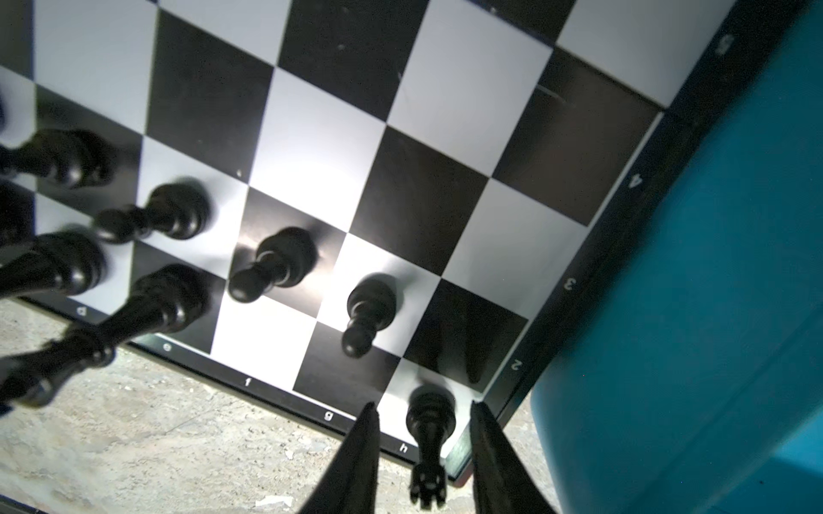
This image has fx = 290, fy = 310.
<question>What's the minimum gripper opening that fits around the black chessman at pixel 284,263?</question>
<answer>That'd be about 1.4 cm.</answer>
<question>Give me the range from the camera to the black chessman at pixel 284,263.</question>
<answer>8.3 cm, roughly.</answer>
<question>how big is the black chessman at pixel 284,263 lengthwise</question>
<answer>About 2.6 cm.</answer>
